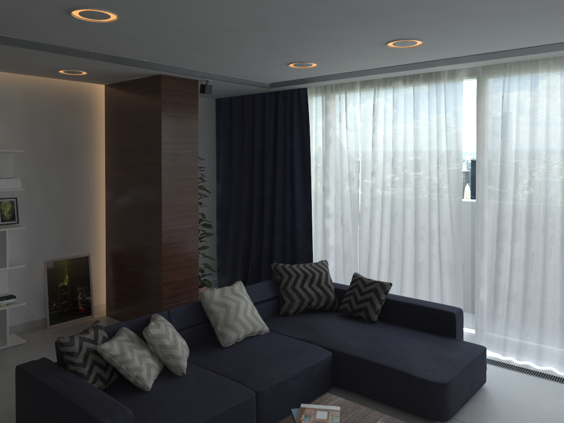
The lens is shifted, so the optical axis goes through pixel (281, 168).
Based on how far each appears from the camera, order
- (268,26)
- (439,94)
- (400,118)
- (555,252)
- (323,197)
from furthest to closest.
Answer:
(323,197), (400,118), (439,94), (555,252), (268,26)

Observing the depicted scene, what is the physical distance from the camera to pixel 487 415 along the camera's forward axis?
3.29 m

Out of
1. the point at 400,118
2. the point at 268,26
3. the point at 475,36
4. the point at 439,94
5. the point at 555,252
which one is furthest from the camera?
the point at 400,118

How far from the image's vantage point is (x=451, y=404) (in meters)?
3.17

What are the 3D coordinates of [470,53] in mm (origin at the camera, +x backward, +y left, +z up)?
(-3760, -1458, 888)

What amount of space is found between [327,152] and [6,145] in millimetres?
3280

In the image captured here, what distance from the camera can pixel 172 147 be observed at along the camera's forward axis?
15.7 ft

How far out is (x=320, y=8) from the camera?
266cm

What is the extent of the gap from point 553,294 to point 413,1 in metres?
2.87

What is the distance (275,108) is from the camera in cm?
593

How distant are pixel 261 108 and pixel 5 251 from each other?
3153mm

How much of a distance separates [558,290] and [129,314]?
4.04 meters

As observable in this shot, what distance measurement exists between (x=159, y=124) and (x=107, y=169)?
1057mm

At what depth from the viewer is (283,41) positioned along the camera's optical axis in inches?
134

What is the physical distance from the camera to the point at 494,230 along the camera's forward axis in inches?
170

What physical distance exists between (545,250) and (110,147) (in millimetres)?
4318

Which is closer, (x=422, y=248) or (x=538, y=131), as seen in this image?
(x=538, y=131)

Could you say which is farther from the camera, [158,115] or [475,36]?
[158,115]

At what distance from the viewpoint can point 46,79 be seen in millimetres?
4996

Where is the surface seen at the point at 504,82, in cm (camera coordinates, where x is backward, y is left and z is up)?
(-417, -191, 73)

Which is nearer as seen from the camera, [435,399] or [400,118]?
[435,399]

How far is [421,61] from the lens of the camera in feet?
13.4

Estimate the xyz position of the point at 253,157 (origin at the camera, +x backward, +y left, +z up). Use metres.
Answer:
(-6.19, 0.37, 0.14)
